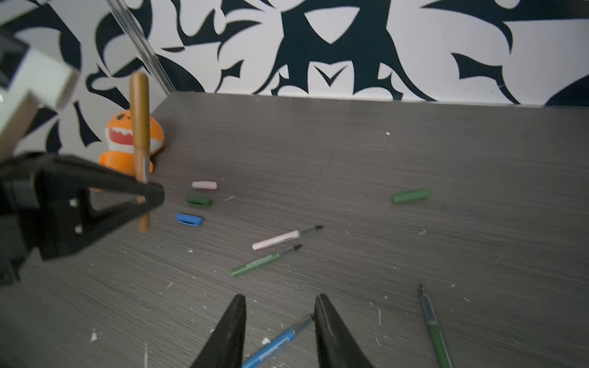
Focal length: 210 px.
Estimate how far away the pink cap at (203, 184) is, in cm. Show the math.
Physical size ≈ 6.0 cm
Opposite edges: (191, 184), (217, 186)
Size in pixels = √((217 − 191)² + (186 − 184)²) = 26 px
Distance = focal length × physical size / size in pixels = 210 × 6.0 / 26 = 48.5 cm
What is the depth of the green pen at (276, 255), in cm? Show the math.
Physical size ≈ 12.3 cm
Opposite edges: (230, 274), (302, 245)
Size in pixels = √((302 − 230)² + (274 − 245)²) = 78 px
Distance = focal length × physical size / size in pixels = 210 × 12.3 / 78 = 33.1 cm
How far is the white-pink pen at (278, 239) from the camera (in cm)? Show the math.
Physical size ≈ 12.3 cm
Opposite edges: (252, 248), (322, 226)
Size in pixels = √((322 − 252)² + (248 − 226)²) = 73 px
Distance = focal length × physical size / size in pixels = 210 × 12.3 / 73 = 35.4 cm
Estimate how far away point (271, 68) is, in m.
0.589
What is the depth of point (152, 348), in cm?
30.2
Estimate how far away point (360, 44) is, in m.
0.468
